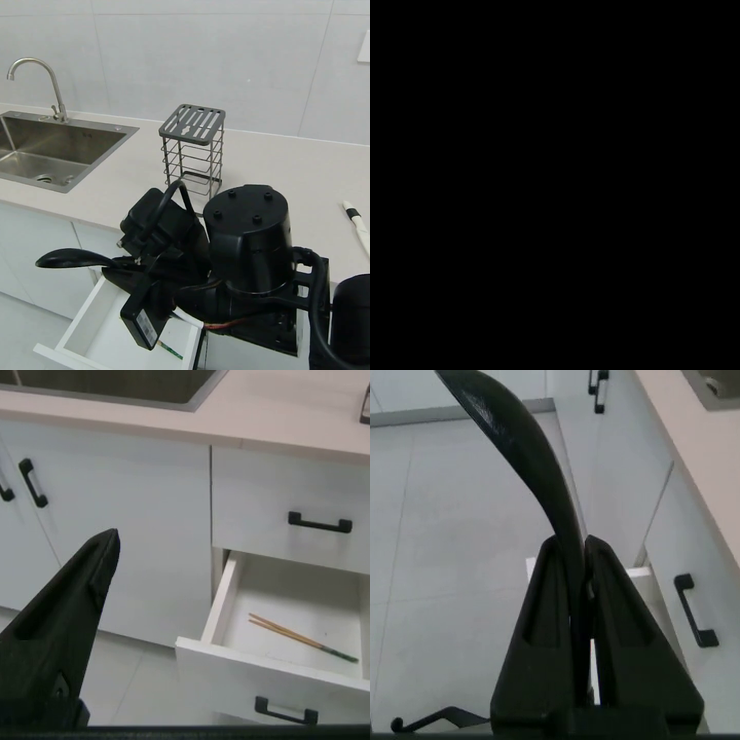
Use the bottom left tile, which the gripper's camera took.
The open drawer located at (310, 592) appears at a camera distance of 76.6 cm.
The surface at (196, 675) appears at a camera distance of 54.0 cm.
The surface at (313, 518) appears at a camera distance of 54.1 cm.
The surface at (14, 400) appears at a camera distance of 61.6 cm.
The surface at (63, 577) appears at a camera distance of 10.2 cm.
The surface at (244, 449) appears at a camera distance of 48.4 cm.
